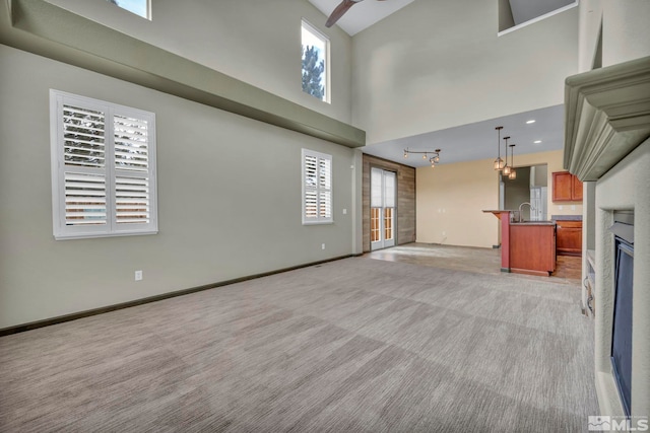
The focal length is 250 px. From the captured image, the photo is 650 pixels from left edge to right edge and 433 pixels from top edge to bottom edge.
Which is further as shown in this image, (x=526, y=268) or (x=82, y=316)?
(x=526, y=268)

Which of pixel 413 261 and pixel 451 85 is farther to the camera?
pixel 413 261

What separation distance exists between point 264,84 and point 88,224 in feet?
11.3

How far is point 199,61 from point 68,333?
3.77 metres

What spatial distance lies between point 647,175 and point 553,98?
14.8 ft

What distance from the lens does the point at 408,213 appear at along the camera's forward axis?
9141 millimetres

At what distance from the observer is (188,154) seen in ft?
12.4

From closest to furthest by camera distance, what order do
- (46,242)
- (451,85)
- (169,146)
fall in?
(46,242) → (169,146) → (451,85)

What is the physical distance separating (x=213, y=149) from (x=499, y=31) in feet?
17.7

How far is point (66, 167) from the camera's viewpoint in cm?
281

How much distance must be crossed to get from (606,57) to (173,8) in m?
4.66

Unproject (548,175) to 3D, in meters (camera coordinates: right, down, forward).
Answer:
(6.06, -1.10, 6.90)

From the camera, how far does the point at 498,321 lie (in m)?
2.68

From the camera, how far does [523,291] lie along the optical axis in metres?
3.69

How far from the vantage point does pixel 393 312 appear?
2.95m

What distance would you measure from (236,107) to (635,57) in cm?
431

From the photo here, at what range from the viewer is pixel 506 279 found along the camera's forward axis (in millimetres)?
4324

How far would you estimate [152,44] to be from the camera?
3346 millimetres

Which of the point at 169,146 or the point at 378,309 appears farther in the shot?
the point at 169,146

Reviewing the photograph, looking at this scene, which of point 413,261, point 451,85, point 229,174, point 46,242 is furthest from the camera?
point 413,261

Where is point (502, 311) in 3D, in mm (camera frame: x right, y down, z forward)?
(2053, 1106, 2951)

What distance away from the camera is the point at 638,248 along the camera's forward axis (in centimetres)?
84

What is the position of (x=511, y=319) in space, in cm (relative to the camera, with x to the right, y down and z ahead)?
(200, 111, 273)
